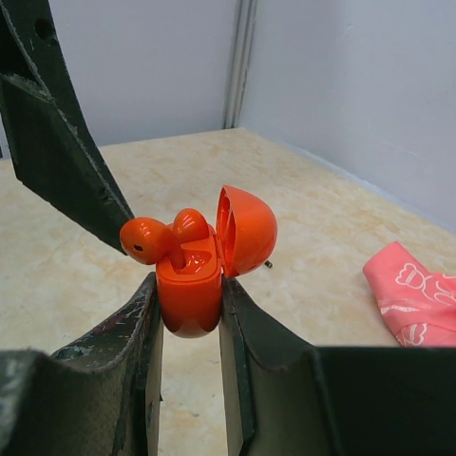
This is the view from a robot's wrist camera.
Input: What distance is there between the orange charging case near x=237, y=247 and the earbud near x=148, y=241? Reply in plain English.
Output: The real-world distance between the orange charging case near x=237, y=247 and the earbud near x=148, y=241 is approximately 2.8 centimeters.
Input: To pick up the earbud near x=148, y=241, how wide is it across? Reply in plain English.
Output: The real-world width of the earbud near x=148, y=241 is close to 1.9 centimeters.
